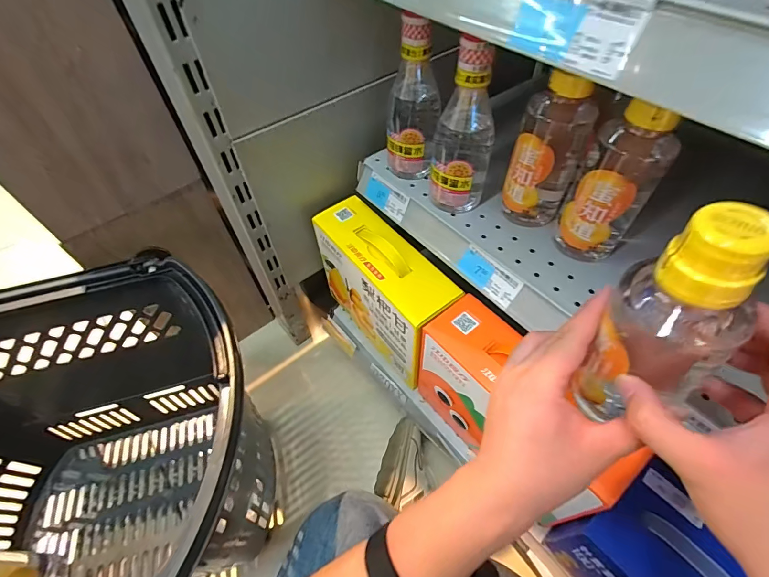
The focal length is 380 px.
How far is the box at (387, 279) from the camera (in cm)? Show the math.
Endpoints: (352, 196), (415, 387)
Physical span ≈ 32.5 cm
Apparent span = √((415 - 352)² + (387 - 196)²) = 201 px
Distance from the camera = focal length · physical span / apparent span = 380 · 32.5 / 201 = 61.4 cm
